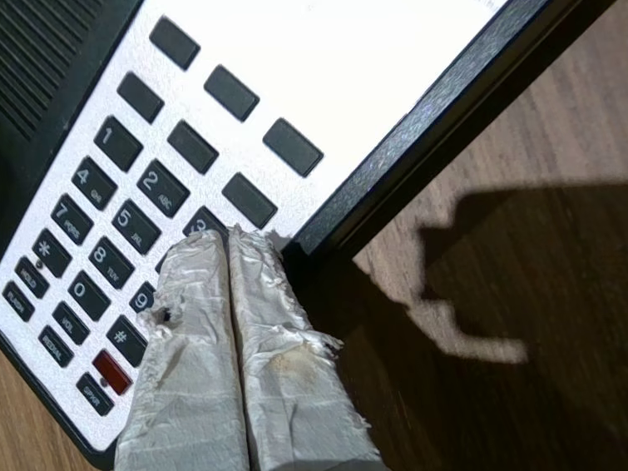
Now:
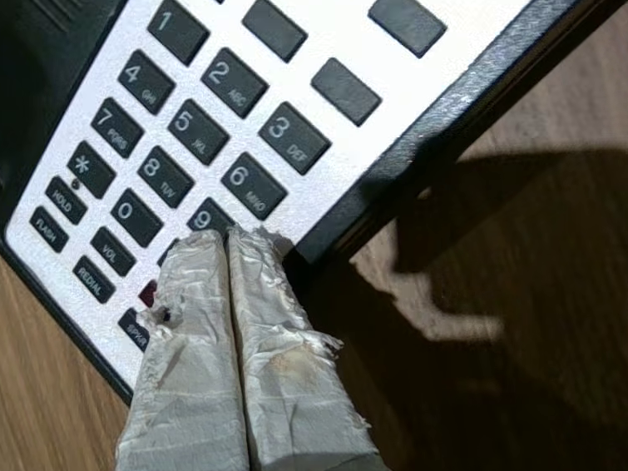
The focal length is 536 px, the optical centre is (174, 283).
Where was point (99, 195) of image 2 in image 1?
[58, 275]
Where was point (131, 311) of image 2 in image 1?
[86, 375]
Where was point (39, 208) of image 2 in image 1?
[10, 283]
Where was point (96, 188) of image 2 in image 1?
[55, 269]
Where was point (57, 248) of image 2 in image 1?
[25, 318]
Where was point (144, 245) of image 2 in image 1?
[96, 319]
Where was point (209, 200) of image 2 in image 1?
[147, 283]
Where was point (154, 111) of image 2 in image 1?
[101, 207]
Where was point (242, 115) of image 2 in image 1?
[171, 214]
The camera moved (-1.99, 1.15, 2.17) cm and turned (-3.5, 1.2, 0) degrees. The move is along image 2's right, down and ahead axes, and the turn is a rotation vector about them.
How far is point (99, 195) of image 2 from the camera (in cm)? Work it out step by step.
Same point in image 1: (58, 275)
Lens distortion: small
Corrected for the turn = (58, 275) rotated by (3.5, -1.2, 0) degrees = (46, 242)
Parallax in x = 46 - 99 = -53 px
Pixels from centre = 46 - 174 = -128 px
Depth = (focal length × move right - pixels from centre × move ahead) / parallax = (536 × (-1.99) - (-128) × 2.17) / (-53) = (-1066.64 - (-277.76)) / (-53) = -788.88 / (-53) = 14.9 cm
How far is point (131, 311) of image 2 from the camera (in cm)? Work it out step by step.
Same point in image 1: (86, 375)
Lens distortion: small
Corrected for the turn = (86, 375) rotated by (3.5, -1.2, 0) degrees = (75, 342)
Parallax in x = 75 - 131 = -56 px
Pixels from centre = 75 - 174 = -99 px
Depth = (focal length × move right - pixels from centre × move ahead) / parallax = (536 × (-1.99) - (-99) × 2.17) / (-56) = (-1066.64 - (-214.83)) / (-56) = -851.81 / (-56) = 15.2 cm
